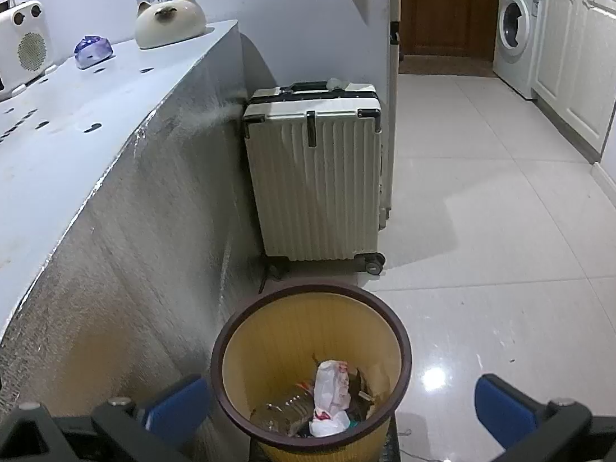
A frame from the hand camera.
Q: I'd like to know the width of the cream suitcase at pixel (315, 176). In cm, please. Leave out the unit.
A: 34.4
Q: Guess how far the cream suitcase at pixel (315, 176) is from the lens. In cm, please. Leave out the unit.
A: 105.6
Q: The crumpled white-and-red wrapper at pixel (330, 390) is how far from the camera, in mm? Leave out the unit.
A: 585
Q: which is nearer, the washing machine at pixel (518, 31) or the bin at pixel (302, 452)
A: bin
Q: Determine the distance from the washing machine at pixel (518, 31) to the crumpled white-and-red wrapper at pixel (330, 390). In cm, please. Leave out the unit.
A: 256.2
